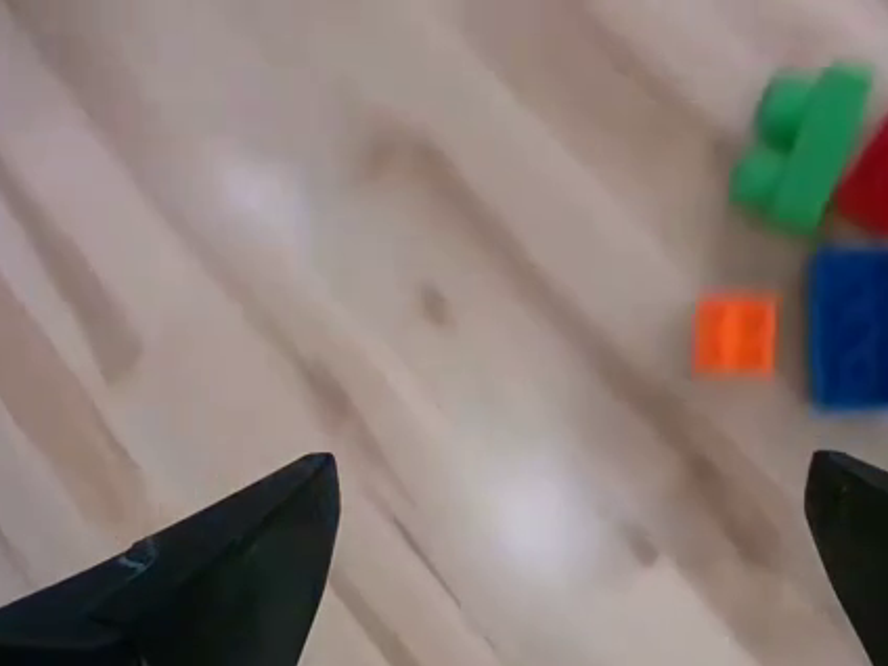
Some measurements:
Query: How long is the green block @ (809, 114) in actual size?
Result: Approximately 63 mm.
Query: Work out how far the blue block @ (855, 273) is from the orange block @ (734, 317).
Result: Best guess: 49 mm.
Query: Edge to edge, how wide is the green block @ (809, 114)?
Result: 40 mm
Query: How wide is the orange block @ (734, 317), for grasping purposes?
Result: Around 31 mm, I'd say.
